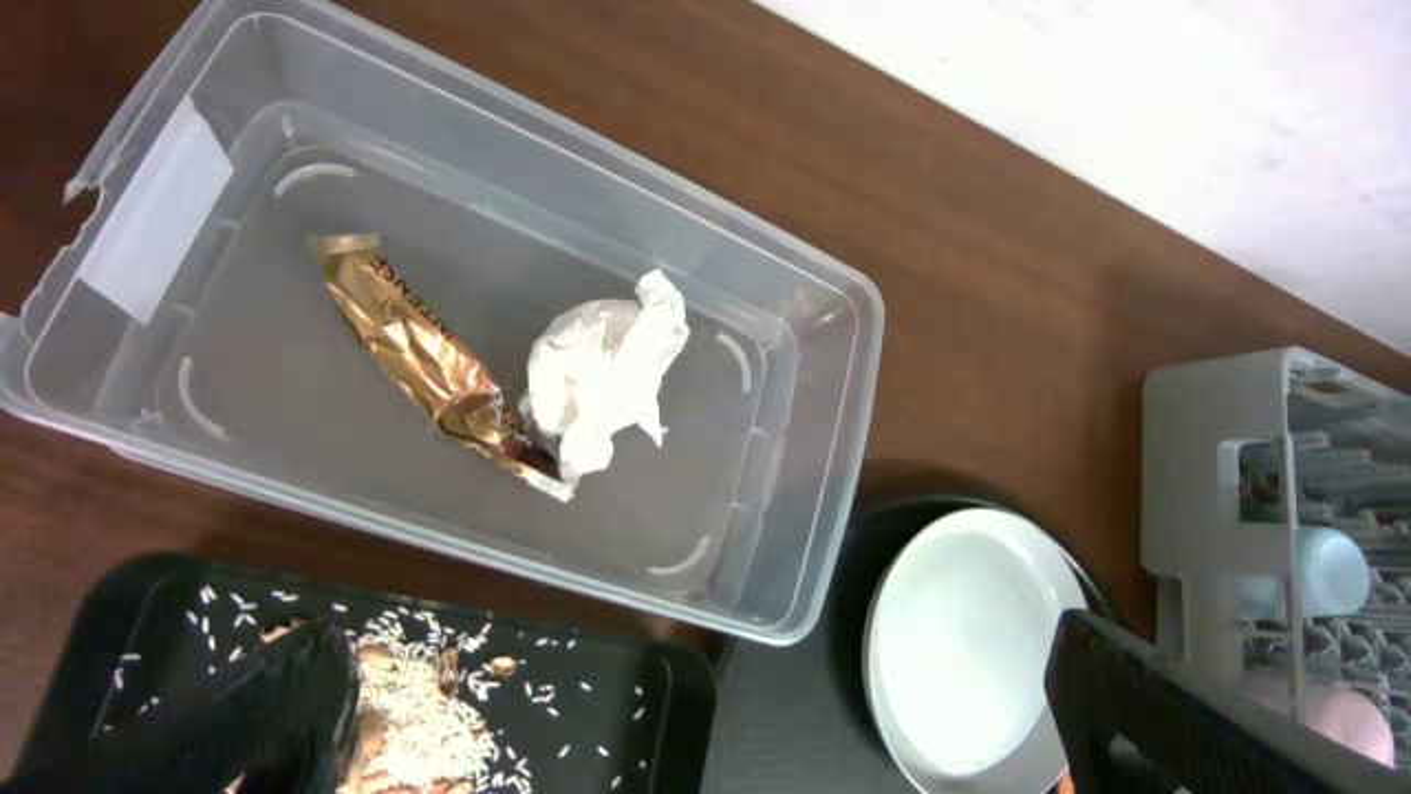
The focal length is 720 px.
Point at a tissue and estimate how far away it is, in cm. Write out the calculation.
Pixel: (609, 345)
Opposite edges: (530, 417), (683, 345)
Size in the image = √((683 - 530)² + (417 - 345)²) = 169 px
Real size ≈ 8.7 cm
Depth = focal length · real size / size in the image = 720 · 8.7 / 169 = 37.1 cm
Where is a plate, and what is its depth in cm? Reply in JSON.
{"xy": [977, 592], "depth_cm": 48.4}
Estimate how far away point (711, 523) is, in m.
0.41
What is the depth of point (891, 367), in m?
0.49
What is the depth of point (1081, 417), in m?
0.56
